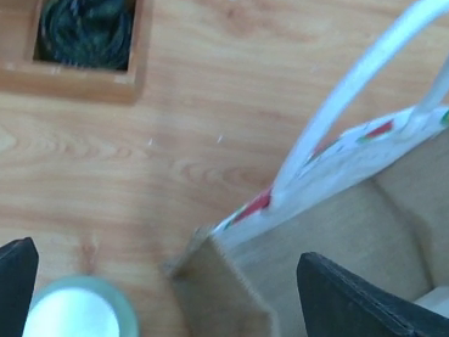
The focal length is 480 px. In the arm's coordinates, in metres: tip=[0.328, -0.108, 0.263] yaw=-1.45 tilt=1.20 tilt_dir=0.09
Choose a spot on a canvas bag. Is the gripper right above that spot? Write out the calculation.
Canvas bag: at (410, 201)
Going straight down, the gripper lands at: (136, 322)
Error right in the picture ≈ 0.220 m
Error up in the picture ≈ 0.101 m
Picture right, in the arm's axes = (cos(yaw), sin(yaw)) = (cos(-1.45), sin(-1.45)) = (0.121, -0.993)
Picture up, in the arm's axes = (-sin(yaw), cos(yaw)) = (0.993, 0.121)
Move = error right × picture right + error up × picture up = 0.220 × (0.121, -0.993) + 0.101 × (0.993, 0.121) = (0.127, -0.206) m
Target = tip + move = (0.328, -0.108) + (0.127, -0.206) = (0.455, -0.314) m
Length of the move = √(0.127² + (-0.206)²) = 0.242 m
Lined up (within 0.02 m)? 0.242 ≥ 0.02, so no
